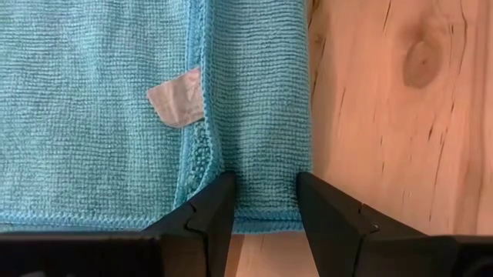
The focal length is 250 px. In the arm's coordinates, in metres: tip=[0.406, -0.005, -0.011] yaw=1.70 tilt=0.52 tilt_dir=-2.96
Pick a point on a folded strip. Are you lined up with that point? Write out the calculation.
Folded strip: at (258, 115)
Spot straight below the gripper: (271, 184)
Error right in the picture ~ -0.006 m
Error up in the picture ~ 0.029 m
Picture right, in the arm's axes = (cos(yaw), sin(yaw)) = (cos(1.70), sin(1.70)) = (-0.129, 0.992)
Picture up, in the arm's axes = (-sin(yaw), cos(yaw)) = (-0.992, -0.129)
Move = error right * picture right + error up * picture up = -0.006 * (-0.129, 0.992) + 0.029 * (-0.992, -0.129) = (-0.028, -0.010) m
New position = tip + move = (0.406, -0.005) + (-0.028, -0.010) = (0.378, -0.015) m
Length of the move = sqrt((-0.028)**2 + (-0.010)**2) = 0.030 m
Lined up (within 0.02 m)? 0.030 >= 0.02, so no
